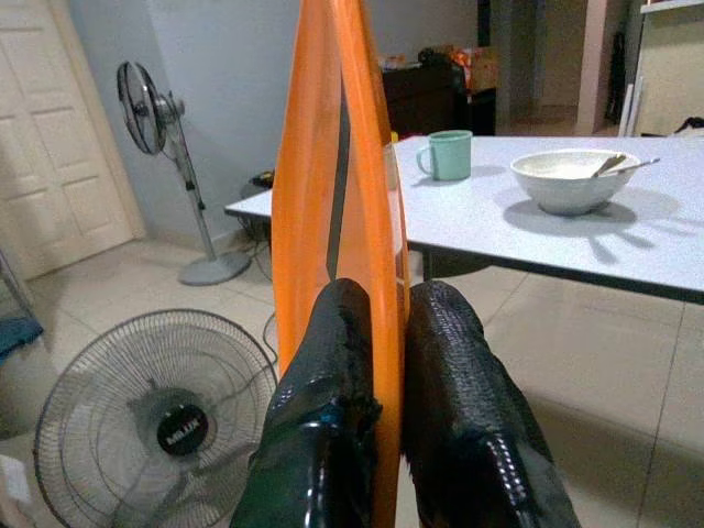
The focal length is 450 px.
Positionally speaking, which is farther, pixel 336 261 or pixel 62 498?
pixel 62 498

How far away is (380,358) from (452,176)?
77.0 cm

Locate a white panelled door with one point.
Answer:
(54, 121)

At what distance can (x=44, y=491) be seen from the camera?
2.446 feet

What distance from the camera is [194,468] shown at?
82.0cm

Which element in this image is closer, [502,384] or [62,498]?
[502,384]

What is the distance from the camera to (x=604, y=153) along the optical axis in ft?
2.021

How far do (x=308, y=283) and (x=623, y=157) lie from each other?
0.577 metres

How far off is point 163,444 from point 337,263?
2.552 feet

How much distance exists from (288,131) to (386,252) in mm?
127

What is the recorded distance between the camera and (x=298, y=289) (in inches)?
7.87

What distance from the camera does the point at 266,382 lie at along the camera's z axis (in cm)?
91.8

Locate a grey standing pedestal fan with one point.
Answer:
[149,98]

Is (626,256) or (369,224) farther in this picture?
(626,256)

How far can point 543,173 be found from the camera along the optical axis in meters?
0.638

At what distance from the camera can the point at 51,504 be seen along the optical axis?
0.739m

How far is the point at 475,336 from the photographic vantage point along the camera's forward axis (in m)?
0.072

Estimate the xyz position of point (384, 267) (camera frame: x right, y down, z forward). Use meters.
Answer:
(0.005, 0.001, 0.064)

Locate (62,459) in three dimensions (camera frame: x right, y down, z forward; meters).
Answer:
(-0.488, 0.334, 0.754)
